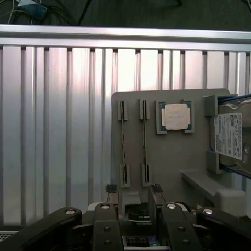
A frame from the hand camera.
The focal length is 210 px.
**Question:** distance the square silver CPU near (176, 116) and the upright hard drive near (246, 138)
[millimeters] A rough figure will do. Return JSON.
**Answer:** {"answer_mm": 117}

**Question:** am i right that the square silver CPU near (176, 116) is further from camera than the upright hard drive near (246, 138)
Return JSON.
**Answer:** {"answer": true}

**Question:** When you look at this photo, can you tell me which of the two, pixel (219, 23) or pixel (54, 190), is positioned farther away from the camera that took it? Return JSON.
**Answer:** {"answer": "pixel (219, 23)"}

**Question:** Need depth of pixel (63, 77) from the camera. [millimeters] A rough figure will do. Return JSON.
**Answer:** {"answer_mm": 360}

